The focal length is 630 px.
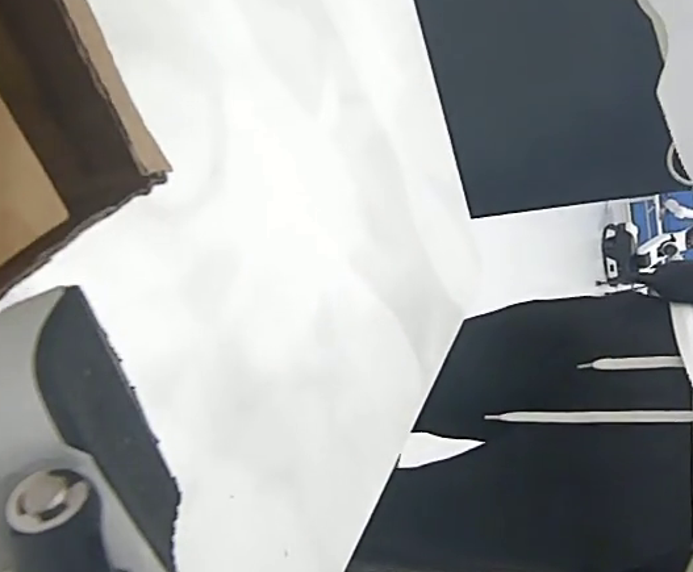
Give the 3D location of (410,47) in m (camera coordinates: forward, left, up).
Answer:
(0.539, -0.055, 0.202)

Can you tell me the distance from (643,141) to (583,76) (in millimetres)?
152

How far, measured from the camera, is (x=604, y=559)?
612 mm

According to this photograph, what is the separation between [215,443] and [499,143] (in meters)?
0.99

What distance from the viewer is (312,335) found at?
37.2cm

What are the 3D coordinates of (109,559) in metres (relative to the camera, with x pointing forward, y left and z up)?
(0.075, 0.028, -0.032)

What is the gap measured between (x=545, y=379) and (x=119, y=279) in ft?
1.90

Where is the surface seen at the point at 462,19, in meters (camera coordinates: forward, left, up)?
(1.073, -0.197, 0.456)

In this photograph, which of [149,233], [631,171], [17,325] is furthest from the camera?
[631,171]

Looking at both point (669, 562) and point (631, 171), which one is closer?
point (669, 562)

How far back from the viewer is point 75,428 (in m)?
0.09

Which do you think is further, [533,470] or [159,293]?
[533,470]

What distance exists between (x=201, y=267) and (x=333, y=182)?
136 mm

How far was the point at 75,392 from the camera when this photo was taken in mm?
93

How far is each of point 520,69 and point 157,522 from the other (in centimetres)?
110.6

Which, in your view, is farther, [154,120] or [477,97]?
[477,97]

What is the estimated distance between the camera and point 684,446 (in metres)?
0.61

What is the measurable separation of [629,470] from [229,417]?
0.49m

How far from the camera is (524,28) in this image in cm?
103.3

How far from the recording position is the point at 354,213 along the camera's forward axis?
0.43 meters

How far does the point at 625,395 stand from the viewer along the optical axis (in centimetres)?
66.4

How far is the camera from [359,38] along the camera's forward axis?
0.46 metres

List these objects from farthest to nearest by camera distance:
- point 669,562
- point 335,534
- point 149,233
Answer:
point 669,562 > point 335,534 > point 149,233
